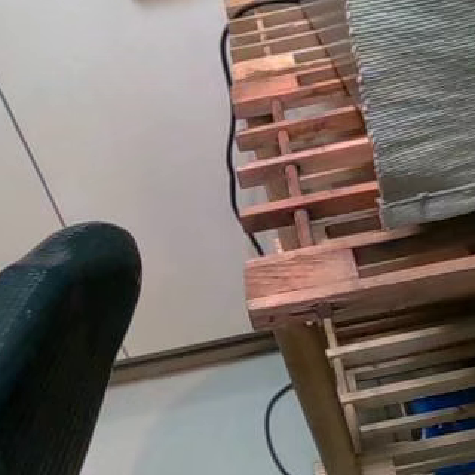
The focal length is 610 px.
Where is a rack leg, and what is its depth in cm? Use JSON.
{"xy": [302, 346], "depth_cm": 30.6}
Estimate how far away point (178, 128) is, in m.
0.76
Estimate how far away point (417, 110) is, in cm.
22.8
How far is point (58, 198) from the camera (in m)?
0.81
